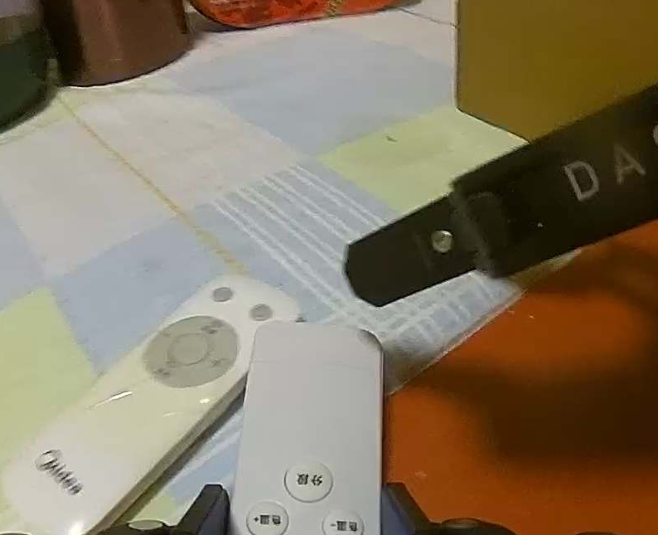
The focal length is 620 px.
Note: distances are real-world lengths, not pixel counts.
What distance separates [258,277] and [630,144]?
0.573 ft

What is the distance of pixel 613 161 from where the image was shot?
0.291 ft

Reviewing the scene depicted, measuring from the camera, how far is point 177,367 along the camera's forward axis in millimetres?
187

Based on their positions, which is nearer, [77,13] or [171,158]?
[171,158]

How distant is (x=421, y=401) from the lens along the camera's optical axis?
193 mm

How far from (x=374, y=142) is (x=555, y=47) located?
4.23 inches

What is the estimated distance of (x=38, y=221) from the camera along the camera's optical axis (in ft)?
0.949

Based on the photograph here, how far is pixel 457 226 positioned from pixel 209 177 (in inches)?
7.99

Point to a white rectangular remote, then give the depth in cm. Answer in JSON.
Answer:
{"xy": [302, 509], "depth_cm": 13.8}

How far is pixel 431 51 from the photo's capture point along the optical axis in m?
0.429

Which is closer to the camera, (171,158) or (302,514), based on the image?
(302,514)

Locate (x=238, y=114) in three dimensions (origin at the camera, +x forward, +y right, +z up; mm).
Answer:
(363, -53, 93)

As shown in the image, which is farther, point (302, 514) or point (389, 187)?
point (389, 187)

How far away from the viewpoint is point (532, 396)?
0.192 meters

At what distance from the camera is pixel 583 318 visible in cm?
21.8

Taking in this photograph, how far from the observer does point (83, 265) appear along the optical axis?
0.258 m

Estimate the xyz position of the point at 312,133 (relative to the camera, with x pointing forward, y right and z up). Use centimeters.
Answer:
(33.6, -0.9, 7.4)

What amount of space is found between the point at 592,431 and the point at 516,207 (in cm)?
11.1

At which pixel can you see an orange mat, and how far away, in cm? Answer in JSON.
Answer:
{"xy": [613, 451], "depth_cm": 17.3}
